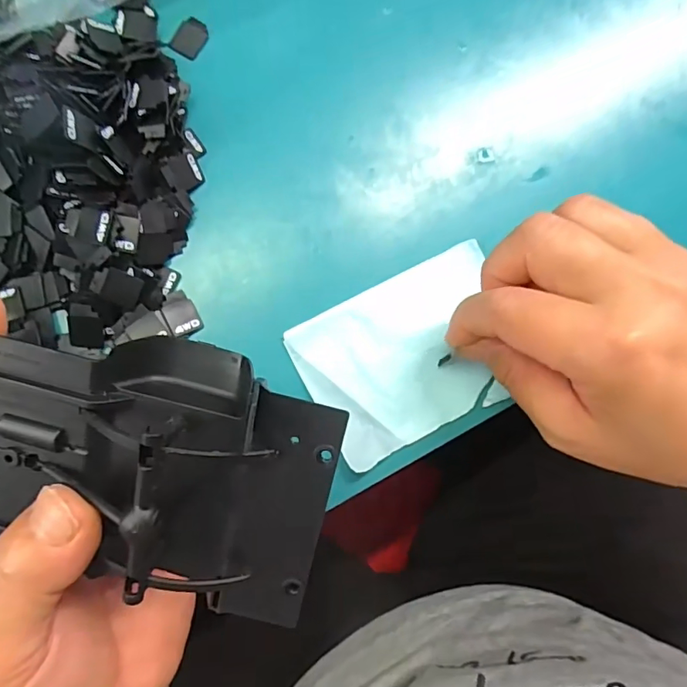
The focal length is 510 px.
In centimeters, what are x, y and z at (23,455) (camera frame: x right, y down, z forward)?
(-8.9, 3.1, 13.8)

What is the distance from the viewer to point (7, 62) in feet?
0.70

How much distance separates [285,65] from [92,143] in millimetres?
101

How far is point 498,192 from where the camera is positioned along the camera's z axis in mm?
249

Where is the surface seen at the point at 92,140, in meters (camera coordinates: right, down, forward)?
(-0.100, -0.080, 0.201)

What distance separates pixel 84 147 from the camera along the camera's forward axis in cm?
19.8

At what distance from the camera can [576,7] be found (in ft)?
0.88

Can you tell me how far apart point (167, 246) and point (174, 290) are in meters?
0.02

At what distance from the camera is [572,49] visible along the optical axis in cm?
26.5

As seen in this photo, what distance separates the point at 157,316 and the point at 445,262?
13.0 cm

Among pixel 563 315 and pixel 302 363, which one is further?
pixel 302 363

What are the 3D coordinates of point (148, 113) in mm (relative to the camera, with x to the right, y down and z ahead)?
(-80, -94, 209)

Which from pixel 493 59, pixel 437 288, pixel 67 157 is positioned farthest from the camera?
pixel 493 59

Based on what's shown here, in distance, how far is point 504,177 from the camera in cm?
25.1

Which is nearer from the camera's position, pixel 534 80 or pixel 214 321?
pixel 214 321

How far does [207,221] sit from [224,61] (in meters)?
0.08

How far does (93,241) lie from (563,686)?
255 millimetres

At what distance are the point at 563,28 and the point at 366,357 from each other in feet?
0.65

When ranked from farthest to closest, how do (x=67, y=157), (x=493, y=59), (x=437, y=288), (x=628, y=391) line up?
(x=493, y=59), (x=437, y=288), (x=67, y=157), (x=628, y=391)

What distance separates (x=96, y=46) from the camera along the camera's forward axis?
21.8 centimetres

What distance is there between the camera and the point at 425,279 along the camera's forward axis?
0.770 feet

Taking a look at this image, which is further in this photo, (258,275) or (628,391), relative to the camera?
(258,275)

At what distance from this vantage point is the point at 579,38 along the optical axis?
0.27 metres
